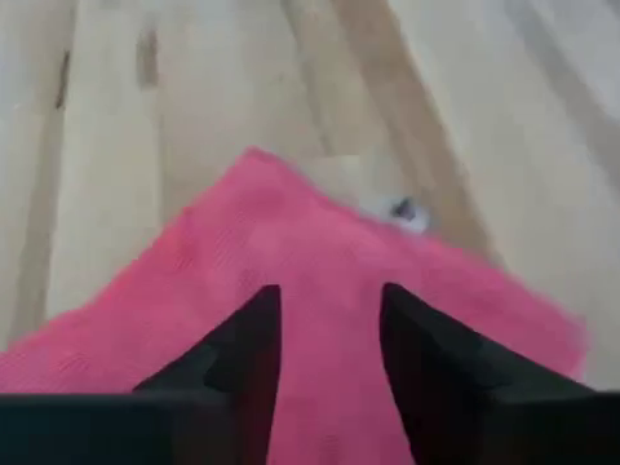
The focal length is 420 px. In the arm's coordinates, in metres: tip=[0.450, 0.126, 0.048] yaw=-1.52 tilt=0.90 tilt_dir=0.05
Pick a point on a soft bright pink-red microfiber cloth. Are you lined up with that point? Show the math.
Soft bright pink-red microfiber cloth: pixel (264, 233)
Where the gripper would land if lowered straight down: (321, 356)
Error right in the picture ~ -0.022 m
Error up in the picture ~ 0.051 m
Picture right, in the arm's axes = (cos(yaw), sin(yaw)) = (cos(-1.52), sin(-1.52)) = (0.051, -0.999)
Picture up, in the arm's axes = (-sin(yaw), cos(yaw)) = (0.999, 0.051)
Move = error right * picture right + error up * picture up = -0.022 * (0.051, -0.999) + 0.051 * (0.999, 0.051) = (0.050, 0.025) m
Goal = tip + move = (0.450, 0.126) + (0.050, 0.025) = (0.500, 0.151) m
Distance to move = sqrt(0.050**2 + 0.025**2) = 0.056 m
Lined up (within 0.02 m)? 0.056 >= 0.02, so no
